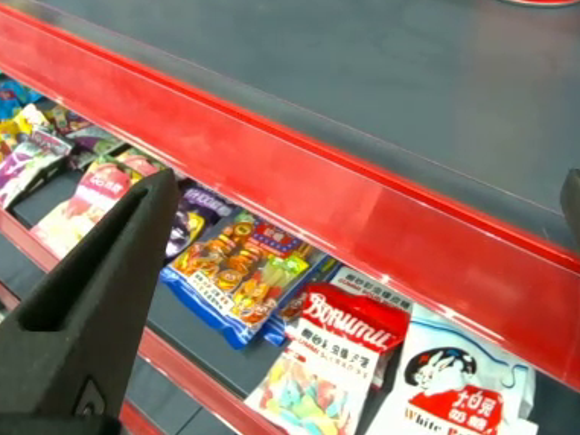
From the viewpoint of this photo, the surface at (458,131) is 19.1 centimeters away.
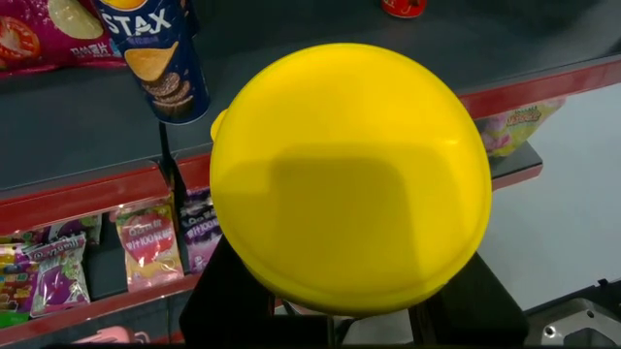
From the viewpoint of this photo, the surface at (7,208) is 30.7 centimeters away.
